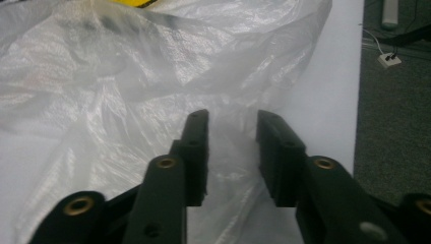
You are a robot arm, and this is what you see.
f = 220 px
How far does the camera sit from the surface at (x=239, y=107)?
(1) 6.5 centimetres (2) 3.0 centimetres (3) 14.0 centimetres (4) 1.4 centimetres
3
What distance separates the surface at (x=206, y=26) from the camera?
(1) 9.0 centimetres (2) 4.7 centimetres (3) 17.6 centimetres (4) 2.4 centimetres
3
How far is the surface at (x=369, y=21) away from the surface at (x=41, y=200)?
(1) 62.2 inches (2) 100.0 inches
1
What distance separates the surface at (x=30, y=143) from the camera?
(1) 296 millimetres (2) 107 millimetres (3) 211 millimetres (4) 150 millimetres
4
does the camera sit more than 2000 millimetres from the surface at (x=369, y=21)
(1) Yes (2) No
2
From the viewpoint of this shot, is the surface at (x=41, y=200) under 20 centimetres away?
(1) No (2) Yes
2
